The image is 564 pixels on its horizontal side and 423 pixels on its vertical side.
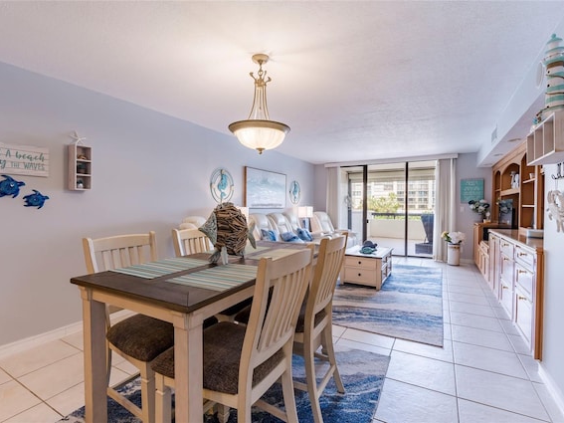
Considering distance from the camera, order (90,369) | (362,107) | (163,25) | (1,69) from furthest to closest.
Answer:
(362,107) → (1,69) → (163,25) → (90,369)

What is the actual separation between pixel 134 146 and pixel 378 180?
5663mm

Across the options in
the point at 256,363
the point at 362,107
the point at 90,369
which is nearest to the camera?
the point at 256,363

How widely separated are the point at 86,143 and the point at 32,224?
86 cm

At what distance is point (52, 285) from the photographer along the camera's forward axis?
2507 millimetres

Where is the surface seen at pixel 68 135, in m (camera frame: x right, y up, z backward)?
(-1.95, 0.69, -2.58)

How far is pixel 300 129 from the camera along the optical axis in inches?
168

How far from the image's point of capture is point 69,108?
2.59 meters

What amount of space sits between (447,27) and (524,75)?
116 cm

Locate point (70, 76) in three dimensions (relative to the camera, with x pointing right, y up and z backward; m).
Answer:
(-1.83, 1.17, -2.45)

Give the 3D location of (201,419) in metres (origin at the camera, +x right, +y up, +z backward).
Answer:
(-0.31, -0.80, -1.11)

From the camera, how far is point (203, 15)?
169 cm

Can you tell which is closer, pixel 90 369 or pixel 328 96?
pixel 90 369

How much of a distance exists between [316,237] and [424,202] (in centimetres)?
265

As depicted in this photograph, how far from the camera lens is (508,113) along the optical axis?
3112 millimetres

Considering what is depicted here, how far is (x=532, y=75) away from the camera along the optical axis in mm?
2320

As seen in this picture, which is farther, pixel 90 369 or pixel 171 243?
pixel 171 243

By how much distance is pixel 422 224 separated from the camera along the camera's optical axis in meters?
6.95

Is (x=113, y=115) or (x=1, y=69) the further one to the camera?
(x=113, y=115)

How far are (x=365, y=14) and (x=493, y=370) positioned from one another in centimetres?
255

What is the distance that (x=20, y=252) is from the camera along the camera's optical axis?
2.30m

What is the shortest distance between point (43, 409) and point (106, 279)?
103 cm

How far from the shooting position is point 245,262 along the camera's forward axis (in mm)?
1815
